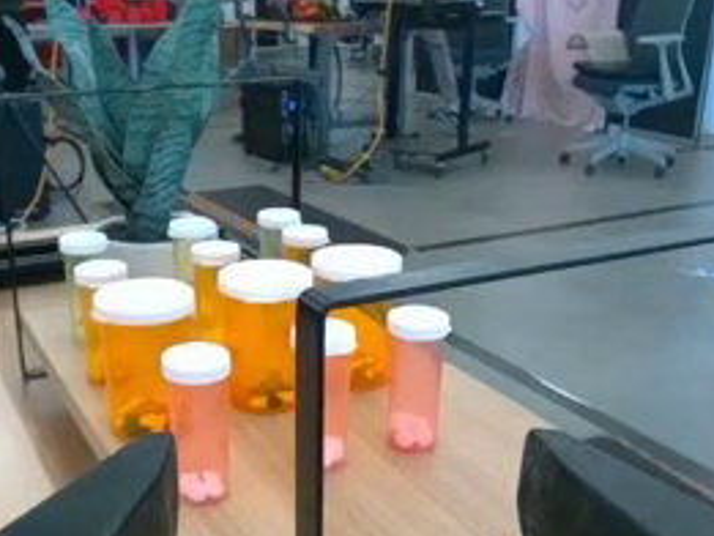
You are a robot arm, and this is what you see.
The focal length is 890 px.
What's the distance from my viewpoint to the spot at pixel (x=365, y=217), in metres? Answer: About 4.234 metres from the camera.
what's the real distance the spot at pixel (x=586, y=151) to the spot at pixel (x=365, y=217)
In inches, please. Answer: 72.1 inches
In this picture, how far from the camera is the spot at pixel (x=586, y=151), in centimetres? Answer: 543.8 centimetres.
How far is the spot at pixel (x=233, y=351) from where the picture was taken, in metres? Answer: Estimated at 0.422 metres.
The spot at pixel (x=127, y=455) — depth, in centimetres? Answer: 9.5 centimetres, roughly.
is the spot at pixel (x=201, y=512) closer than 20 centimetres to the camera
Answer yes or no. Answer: no
